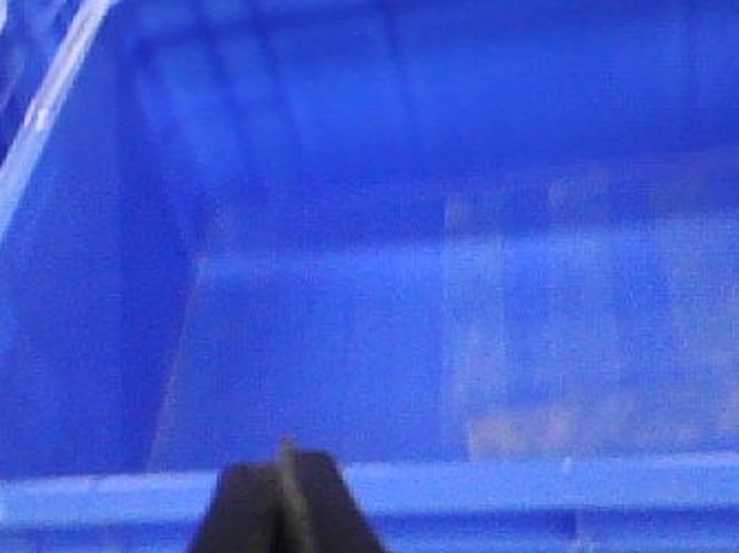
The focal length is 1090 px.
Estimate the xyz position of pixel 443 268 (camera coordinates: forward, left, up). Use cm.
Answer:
(57.7, -3.8, 0.4)

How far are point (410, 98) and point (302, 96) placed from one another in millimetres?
57

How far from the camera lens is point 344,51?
21.77 inches

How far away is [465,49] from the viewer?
21.58 inches

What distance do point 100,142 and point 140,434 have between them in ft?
0.459

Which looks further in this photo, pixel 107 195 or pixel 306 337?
pixel 306 337

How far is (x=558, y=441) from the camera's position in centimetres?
49.3

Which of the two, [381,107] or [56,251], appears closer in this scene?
[56,251]

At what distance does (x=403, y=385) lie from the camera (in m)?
0.529

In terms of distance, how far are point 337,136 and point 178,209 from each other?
3.81 inches

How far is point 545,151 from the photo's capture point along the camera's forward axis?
0.593m

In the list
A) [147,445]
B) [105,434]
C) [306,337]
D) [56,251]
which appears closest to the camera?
[56,251]

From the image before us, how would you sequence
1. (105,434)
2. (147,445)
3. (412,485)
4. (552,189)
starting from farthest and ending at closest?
(552,189)
(147,445)
(105,434)
(412,485)

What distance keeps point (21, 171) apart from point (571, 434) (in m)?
0.264

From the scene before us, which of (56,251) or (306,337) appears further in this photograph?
(306,337)

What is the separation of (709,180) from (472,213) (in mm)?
120

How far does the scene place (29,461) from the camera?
40.9cm

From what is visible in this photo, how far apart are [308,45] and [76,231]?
0.534ft

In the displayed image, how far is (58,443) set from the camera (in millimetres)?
432

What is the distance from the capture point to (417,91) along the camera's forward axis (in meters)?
0.569

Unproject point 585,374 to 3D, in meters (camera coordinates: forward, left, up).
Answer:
(0.515, -0.098, -0.045)

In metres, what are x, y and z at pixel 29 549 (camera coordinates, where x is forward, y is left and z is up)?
(0.324, 0.102, -0.083)

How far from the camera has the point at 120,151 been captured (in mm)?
524
